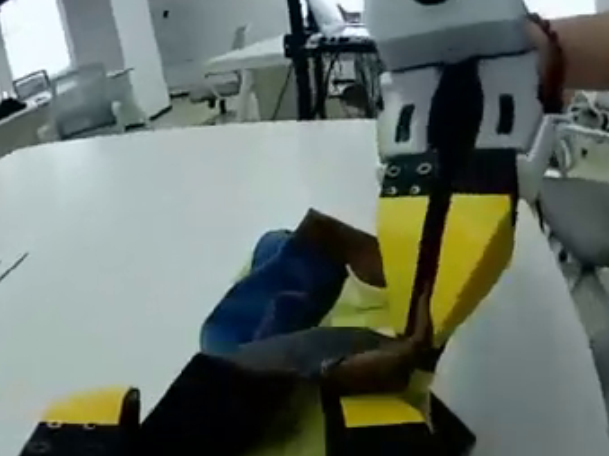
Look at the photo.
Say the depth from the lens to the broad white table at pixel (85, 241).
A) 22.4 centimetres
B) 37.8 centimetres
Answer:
B)
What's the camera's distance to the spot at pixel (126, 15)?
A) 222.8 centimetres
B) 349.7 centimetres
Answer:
B)
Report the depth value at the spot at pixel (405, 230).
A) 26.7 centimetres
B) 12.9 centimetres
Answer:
B)
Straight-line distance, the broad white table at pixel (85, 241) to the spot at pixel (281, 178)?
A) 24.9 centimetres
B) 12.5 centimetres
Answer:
A)
